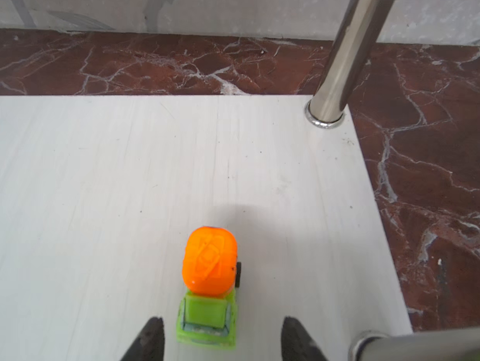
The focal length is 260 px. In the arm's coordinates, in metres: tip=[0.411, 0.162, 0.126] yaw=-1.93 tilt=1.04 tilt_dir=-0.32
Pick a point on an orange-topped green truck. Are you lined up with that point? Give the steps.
Orange-topped green truck: at (207, 314)
Spot straight below the gripper: (220, 336)
Offset right in the image ≈ -0.006 m
Offset up in the image ≈ 0.007 m
Image right, in the arm's axes = (cos(yaw), sin(yaw)) = (cos(-1.93), sin(-1.93)) = (-0.352, -0.936)
Image up, in the arm's axes = (-sin(yaw), cos(yaw)) = (0.936, -0.352)
Move = offset right * image right + offset up * image up = -0.006 * (-0.352, -0.936) + 0.007 * (0.936, -0.352) = (0.009, 0.003) m
New position = tip + move = (0.411, 0.162) + (0.009, 0.003) = (0.420, 0.165) m
Length of the move = sqrt(0.009^2 + 0.003^2) = 0.009 m
Lined up (within 0.02 m)? 0.009 < 0.02, so yes
